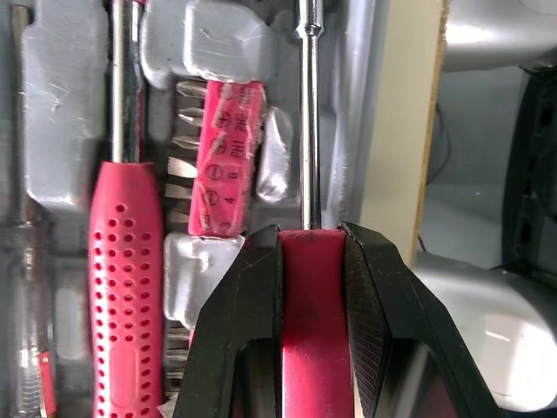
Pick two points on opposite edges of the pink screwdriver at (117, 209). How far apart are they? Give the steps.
Real span ≈ 2.0 cm
Edge pixels: (91, 209), (160, 209)
Span in the image = 160 - 91 = 69 px
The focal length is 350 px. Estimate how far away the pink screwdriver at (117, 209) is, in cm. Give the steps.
Depth = focal length × real span / span in the image = 350 × 2.0 / 69 = 10.1 cm
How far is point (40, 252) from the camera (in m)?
0.111
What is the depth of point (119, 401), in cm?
11.4
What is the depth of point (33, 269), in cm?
11.1
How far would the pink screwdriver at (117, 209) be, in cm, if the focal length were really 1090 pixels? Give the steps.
Depth = focal length × real span / span in the image = 1090 × 2.0 / 69 = 31.6 cm
